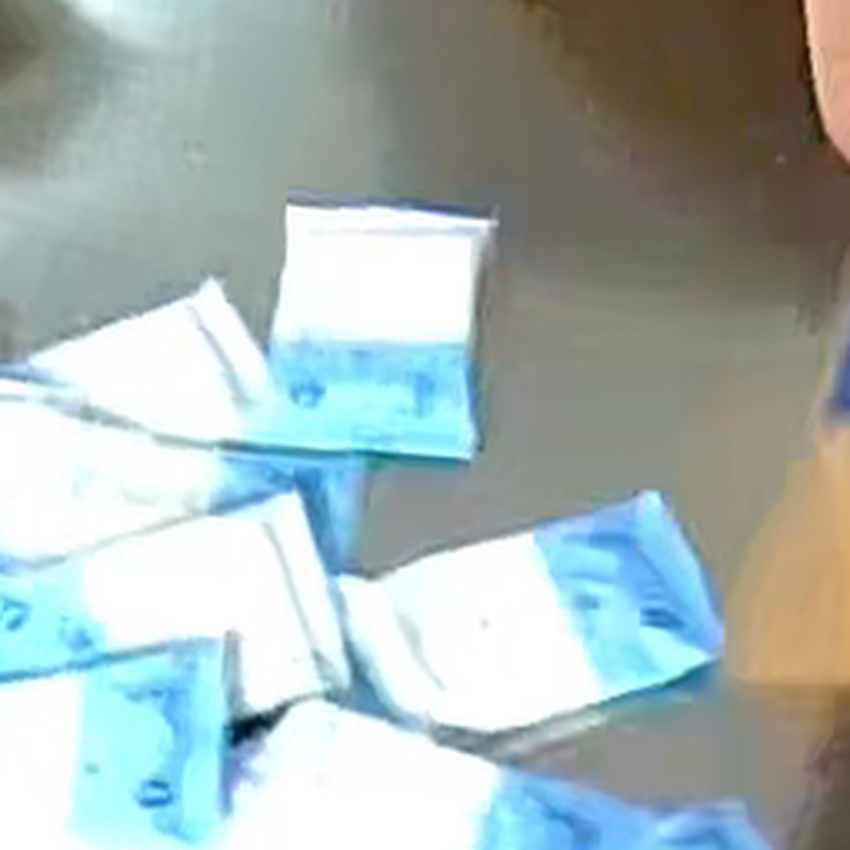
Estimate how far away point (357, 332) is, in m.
0.905
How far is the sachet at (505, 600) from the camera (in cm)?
81.7
